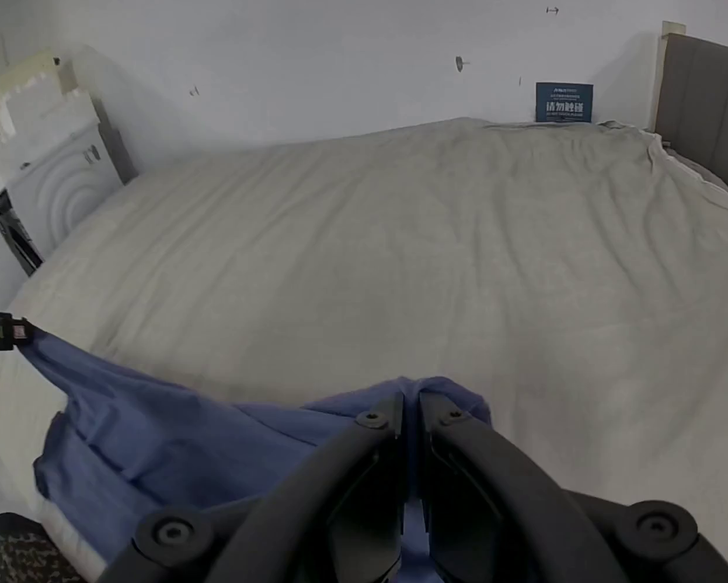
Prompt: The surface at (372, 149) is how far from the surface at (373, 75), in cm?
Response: 28.1cm

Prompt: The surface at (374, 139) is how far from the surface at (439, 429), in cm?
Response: 90.7cm

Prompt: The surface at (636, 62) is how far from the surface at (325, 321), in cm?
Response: 105.8cm

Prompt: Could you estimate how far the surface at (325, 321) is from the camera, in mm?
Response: 424mm

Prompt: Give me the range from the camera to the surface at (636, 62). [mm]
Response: 554mm

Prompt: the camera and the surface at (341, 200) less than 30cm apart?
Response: nope

